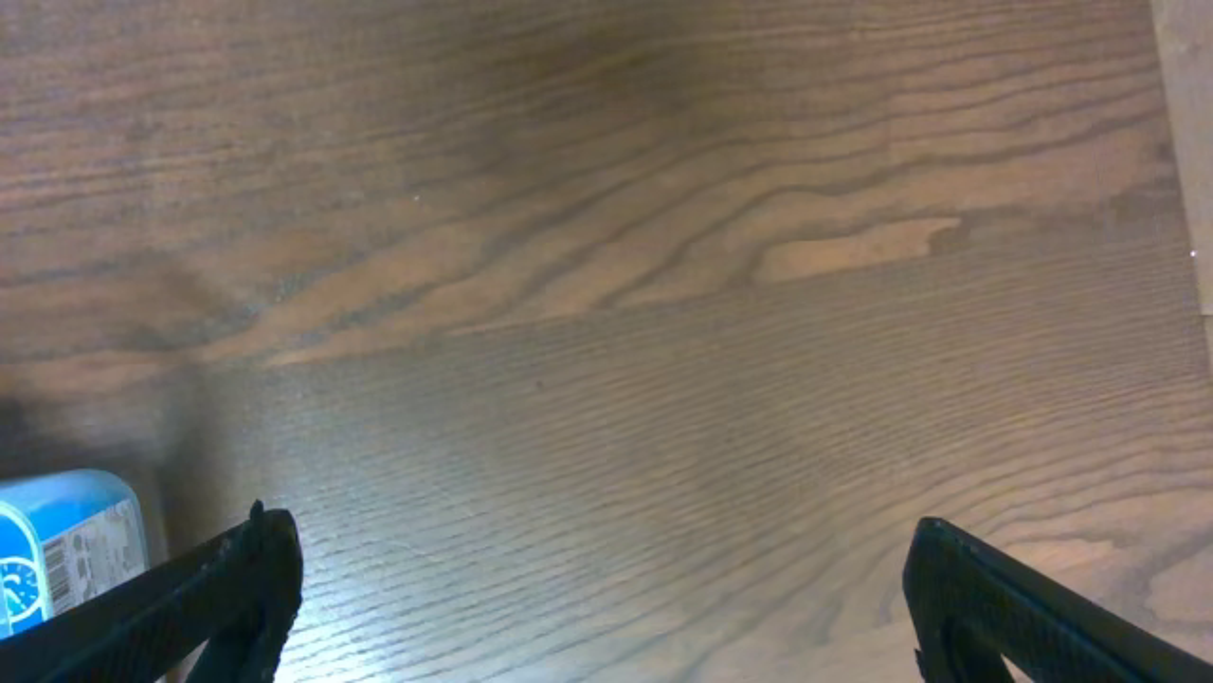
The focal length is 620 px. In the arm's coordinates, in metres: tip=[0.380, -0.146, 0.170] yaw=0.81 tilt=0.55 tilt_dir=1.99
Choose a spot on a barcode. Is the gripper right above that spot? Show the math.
Barcode: pixel (57, 558)
Spot straight below the gripper: (510, 449)
Offset right in the image ≈ -0.146 m
Offset up in the image ≈ -0.028 m
Image right, in the arm's axes = (cos(yaw), sin(yaw)) = (cos(0.81), sin(0.81)) = (0.689, 0.724)
Image up, in the arm's axes = (-sin(yaw), cos(yaw)) = (-0.724, 0.689)
Move = offset right · image right + offset up · image up = -0.146 · (0.689, 0.724) + (-0.028) · (-0.724, 0.689) = (-0.080, -0.125) m
Target = tip + move = (0.380, -0.146) + (-0.080, -0.125) = (0.300, -0.271) m
Length of the move = √((-0.080)² + (-0.125)²) = 0.148 m
Lined up (within 0.02 m)? 0.148 ≥ 0.02, so no
